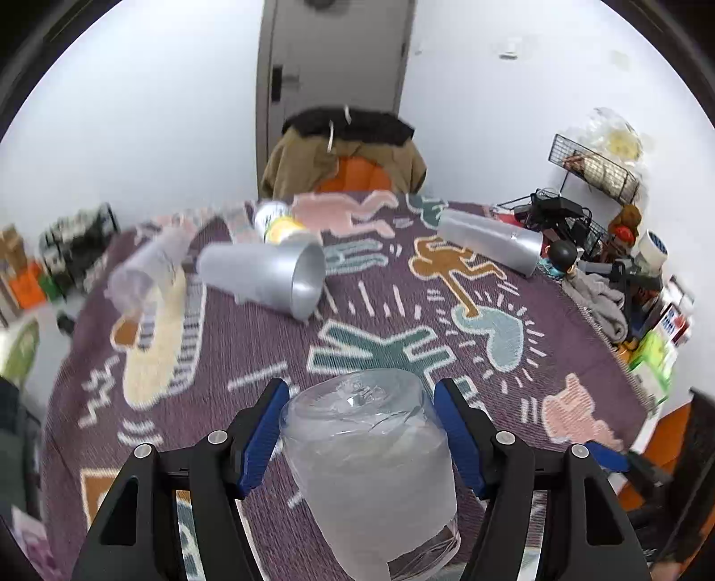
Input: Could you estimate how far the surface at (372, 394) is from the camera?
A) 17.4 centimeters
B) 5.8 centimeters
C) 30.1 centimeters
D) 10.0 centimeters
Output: D) 10.0 centimeters
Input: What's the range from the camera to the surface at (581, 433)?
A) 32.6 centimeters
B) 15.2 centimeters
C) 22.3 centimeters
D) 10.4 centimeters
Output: C) 22.3 centimeters
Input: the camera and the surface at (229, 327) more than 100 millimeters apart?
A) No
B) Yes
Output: B) Yes
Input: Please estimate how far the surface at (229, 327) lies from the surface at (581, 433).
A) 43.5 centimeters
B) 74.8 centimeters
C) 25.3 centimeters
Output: A) 43.5 centimeters
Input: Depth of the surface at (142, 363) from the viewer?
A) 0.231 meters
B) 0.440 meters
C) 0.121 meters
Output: A) 0.231 meters
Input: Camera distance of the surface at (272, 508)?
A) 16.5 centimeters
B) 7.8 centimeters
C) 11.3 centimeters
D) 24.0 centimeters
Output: A) 16.5 centimeters
